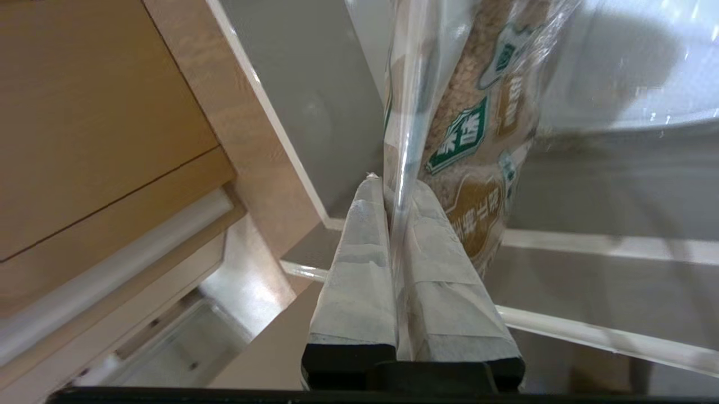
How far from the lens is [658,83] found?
0.265 m

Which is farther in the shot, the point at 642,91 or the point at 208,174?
the point at 208,174

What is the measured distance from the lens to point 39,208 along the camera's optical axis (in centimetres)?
122.1

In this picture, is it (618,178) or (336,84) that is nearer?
(618,178)

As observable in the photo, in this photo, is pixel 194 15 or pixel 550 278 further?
pixel 194 15

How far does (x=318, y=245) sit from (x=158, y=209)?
1.365 metres

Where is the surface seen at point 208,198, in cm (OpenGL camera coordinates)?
(-71.3, 4.4, -171.6)

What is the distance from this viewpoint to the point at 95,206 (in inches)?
52.56

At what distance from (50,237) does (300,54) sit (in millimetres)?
1368

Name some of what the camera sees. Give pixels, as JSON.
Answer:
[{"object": "food bag", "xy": [477, 129]}]

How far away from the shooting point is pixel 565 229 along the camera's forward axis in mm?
247

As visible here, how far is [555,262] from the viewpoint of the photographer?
0.241 m

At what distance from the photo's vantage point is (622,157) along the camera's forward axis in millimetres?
283

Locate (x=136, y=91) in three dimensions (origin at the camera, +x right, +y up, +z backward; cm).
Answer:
(-85.8, 44.5, -139.4)

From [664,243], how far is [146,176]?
63.48 inches

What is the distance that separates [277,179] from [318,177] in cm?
118.7

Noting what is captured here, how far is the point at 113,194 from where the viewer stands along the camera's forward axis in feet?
4.500

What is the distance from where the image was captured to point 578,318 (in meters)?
0.205
